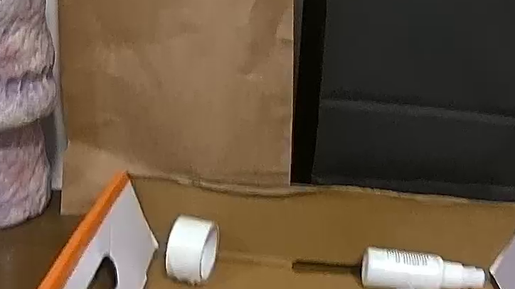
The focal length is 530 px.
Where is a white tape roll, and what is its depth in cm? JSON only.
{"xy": [191, 246], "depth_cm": 36.8}
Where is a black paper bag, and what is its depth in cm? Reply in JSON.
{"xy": [452, 37], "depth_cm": 36.3}
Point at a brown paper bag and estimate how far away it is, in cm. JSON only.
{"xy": [176, 11], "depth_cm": 41.8}
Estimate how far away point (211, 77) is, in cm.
43.0
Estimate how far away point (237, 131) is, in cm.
44.1
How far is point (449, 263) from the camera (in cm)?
38.7
